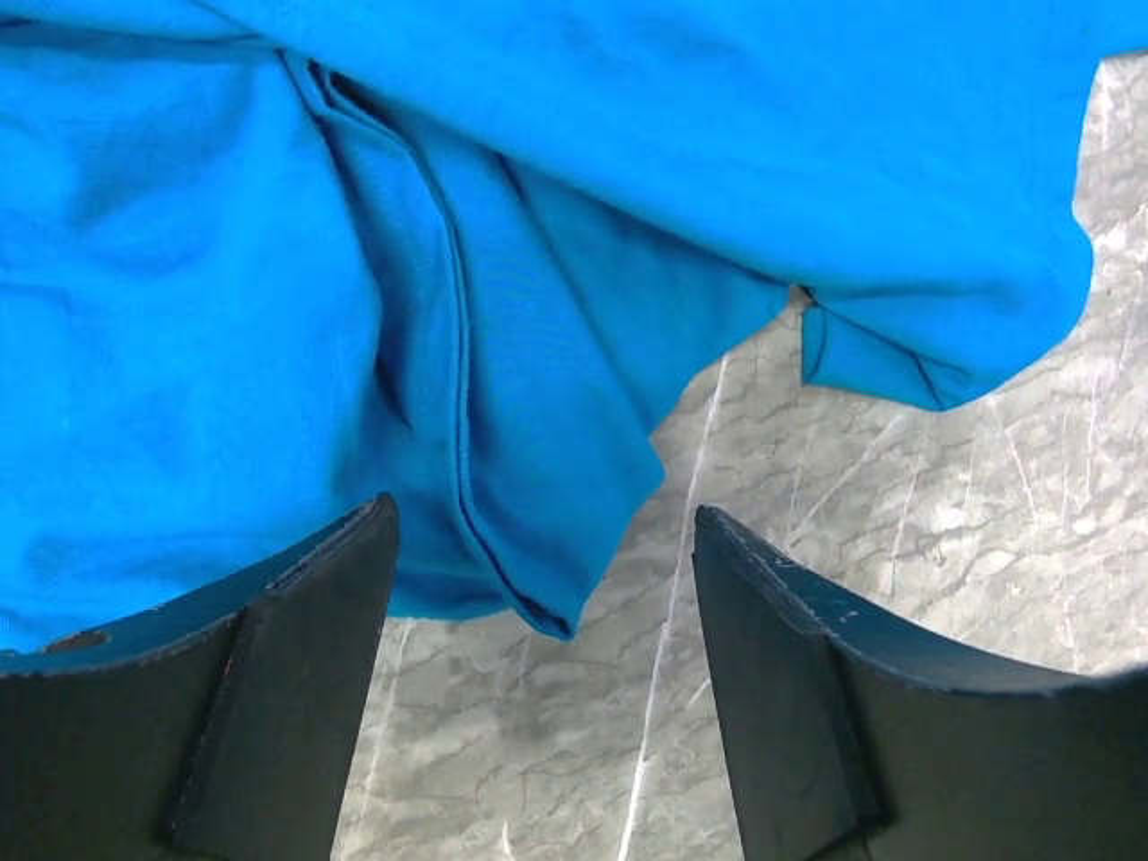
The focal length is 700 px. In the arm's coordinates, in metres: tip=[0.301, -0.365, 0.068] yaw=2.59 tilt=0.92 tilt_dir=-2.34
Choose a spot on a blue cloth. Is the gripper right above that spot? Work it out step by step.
Blue cloth: at (352, 250)
Spot straight below the gripper: (516, 504)
Error right in the image ≈ -0.040 m
Error up in the image ≈ 0.059 m
Image right, in the arm's axes = (cos(yaw), sin(yaw)) = (cos(2.59), sin(2.59)) = (-0.852, 0.524)
Image up, in the arm's axes = (-sin(yaw), cos(yaw)) = (-0.524, -0.852)
Move = error right * image right + error up * image up = -0.040 * (-0.852, 0.524) + 0.059 * (-0.524, -0.852) = (0.003, -0.071) m
Target = tip + move = (0.301, -0.365) + (0.003, -0.071) = (0.304, -0.436) m
Length of the move = sqrt(0.003^2 + (-0.071)^2) = 0.071 m
Lined up (within 0.02 m)? 0.071 >= 0.02, so no
